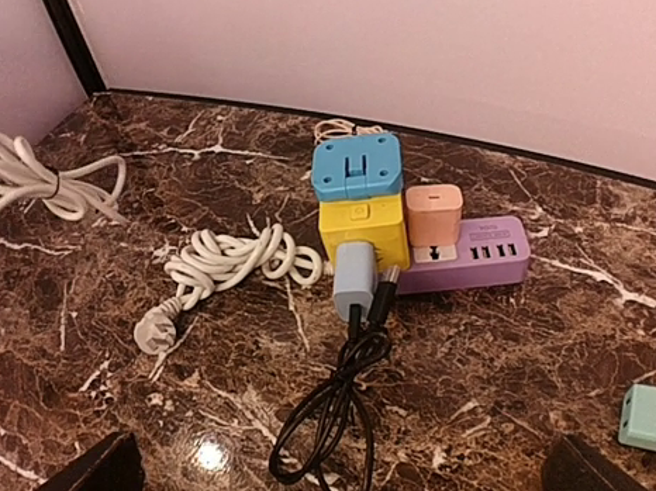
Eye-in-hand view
[request] Work out whether the blue cube adapter at 356,165 or the surface at 545,221 is the more distant one. Format: JSON
[reply] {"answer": "surface at 545,221"}
[request] Given the purple strip at 462,255 and the surface at 396,92, return the one closer to the camera. Format: JSON
[reply] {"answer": "purple strip at 462,255"}
[request] Can you tell if the surface at 538,42 is closer to the camera than the yellow cube at 363,222? Format: JSON
[reply] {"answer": false}
